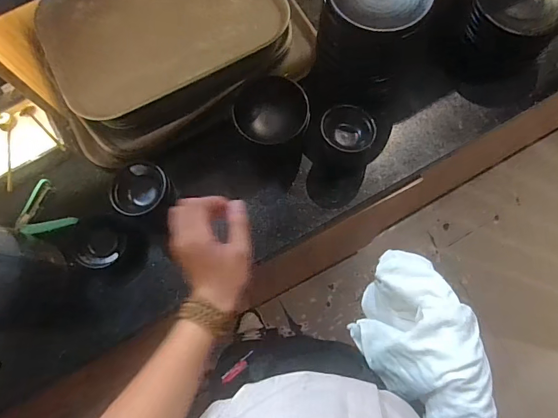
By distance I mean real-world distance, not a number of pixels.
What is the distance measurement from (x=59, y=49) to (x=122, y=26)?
108 mm

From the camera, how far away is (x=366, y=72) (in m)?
0.609

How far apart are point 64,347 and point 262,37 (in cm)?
57.9

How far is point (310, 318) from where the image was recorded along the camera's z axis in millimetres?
1400

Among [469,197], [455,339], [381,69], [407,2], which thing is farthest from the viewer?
[469,197]

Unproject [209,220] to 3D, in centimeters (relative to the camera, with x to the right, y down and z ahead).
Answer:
(-7.9, 1.2, 44.7)

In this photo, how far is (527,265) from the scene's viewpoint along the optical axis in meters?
1.546

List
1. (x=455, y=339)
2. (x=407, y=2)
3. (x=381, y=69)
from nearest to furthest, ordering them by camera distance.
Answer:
(x=455, y=339), (x=407, y=2), (x=381, y=69)

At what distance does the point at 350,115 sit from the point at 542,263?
139.4 cm

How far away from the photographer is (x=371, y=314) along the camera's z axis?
59.2 cm

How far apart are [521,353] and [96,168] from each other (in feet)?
5.592

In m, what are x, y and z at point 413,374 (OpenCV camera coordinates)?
(0.157, 0.193, 0.448)

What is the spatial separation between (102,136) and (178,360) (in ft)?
1.326

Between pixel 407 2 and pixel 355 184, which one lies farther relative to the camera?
pixel 355 184

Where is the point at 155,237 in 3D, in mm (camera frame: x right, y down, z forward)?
(-191, 44, 605)

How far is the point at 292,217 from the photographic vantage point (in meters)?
0.622

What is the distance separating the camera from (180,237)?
1.490ft

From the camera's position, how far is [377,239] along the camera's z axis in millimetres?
1447

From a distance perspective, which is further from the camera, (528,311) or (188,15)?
(528,311)

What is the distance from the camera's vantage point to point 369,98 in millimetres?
627

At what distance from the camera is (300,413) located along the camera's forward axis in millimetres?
341

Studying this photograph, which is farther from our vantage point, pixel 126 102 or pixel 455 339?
pixel 126 102

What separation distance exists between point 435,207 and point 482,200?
0.184 meters
